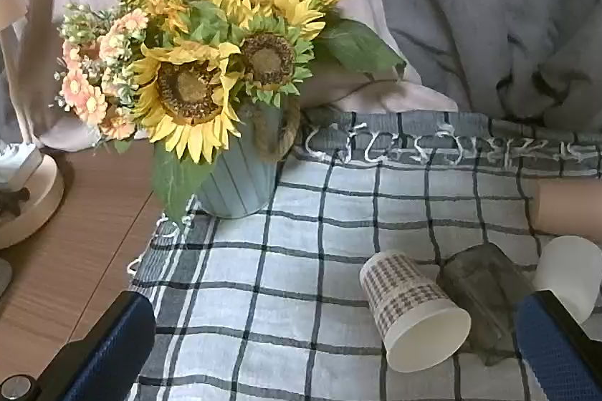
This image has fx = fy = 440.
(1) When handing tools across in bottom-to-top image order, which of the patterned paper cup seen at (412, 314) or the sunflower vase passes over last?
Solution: the sunflower vase
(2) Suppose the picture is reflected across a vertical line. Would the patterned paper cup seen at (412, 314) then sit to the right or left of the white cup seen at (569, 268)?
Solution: right
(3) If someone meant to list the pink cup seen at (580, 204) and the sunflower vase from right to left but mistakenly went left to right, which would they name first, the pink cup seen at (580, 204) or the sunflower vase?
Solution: the sunflower vase
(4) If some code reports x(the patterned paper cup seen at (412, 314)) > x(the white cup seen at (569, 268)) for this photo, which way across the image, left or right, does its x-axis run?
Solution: left
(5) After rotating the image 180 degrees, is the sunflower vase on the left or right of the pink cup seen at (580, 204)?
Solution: right
